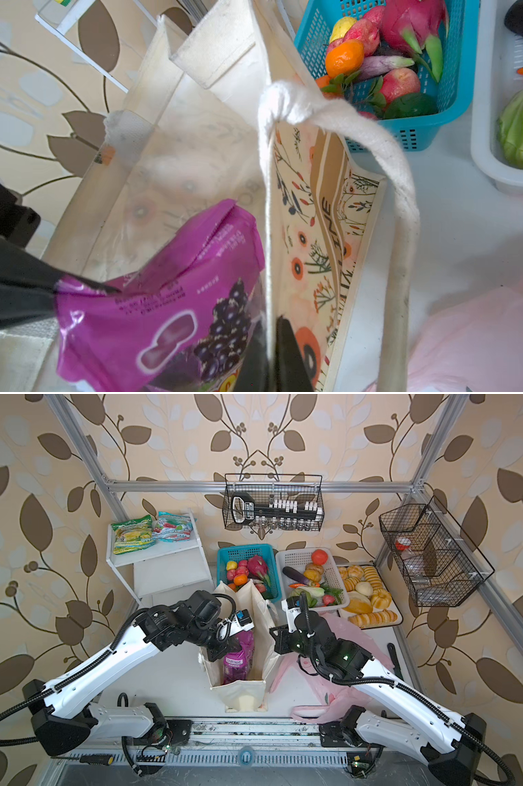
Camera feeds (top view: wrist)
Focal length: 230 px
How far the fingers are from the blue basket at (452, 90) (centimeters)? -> approximately 31.7 centimeters
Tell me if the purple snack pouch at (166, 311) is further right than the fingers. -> no
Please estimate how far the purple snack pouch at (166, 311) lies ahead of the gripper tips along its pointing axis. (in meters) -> approximately 0.038 meters
